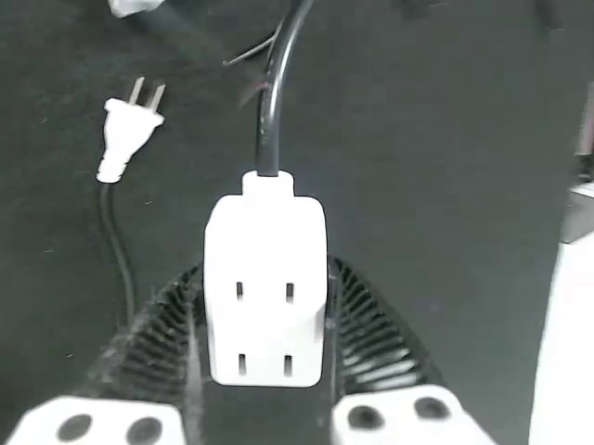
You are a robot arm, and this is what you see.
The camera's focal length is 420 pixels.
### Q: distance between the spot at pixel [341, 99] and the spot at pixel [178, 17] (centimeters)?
10.2 centimetres

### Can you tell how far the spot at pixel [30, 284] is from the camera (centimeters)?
20.8 centimetres

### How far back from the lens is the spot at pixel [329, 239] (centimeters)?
28.3 centimetres

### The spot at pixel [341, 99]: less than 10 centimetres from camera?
nope

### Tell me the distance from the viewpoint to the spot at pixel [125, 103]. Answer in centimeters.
19.9 centimetres

